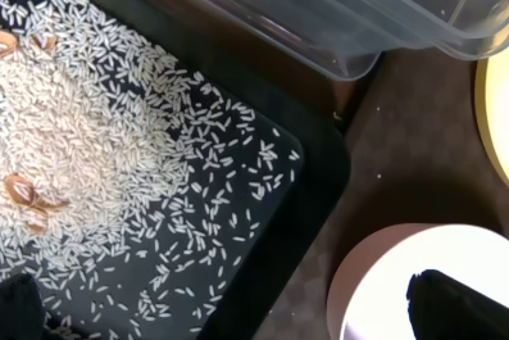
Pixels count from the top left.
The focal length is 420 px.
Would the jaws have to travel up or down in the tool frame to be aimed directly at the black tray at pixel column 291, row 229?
Down
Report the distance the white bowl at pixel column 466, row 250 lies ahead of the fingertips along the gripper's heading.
Approximately 11.6 cm
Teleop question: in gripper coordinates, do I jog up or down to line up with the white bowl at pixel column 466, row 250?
Down
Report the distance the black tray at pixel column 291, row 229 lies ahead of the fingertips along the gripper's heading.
Approximately 12.0 cm
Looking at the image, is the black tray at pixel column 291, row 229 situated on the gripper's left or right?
Right
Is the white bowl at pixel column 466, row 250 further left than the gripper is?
No
